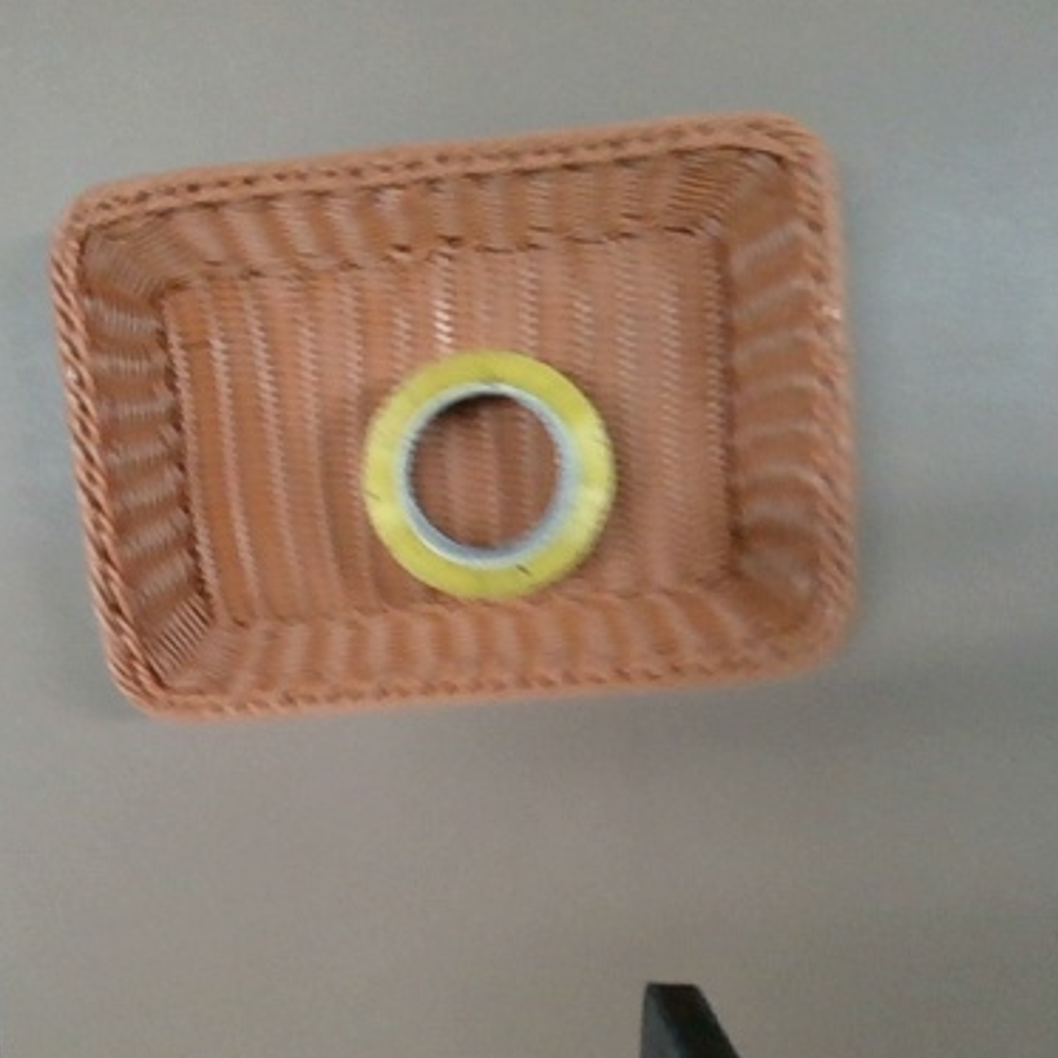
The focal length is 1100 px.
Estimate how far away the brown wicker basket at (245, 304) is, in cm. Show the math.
Actual span: about 34.4 cm
Edges: (77, 464), (847, 385)
Apparent span = sqrt((847 - 77)^2 + (464 - 385)^2) = 774 px
Distance = focal length * actual span / apparent span = 1100 * 34.4 / 774 = 48.9 cm
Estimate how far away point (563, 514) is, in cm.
50.9
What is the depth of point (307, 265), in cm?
53.2
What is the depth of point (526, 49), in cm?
52.3
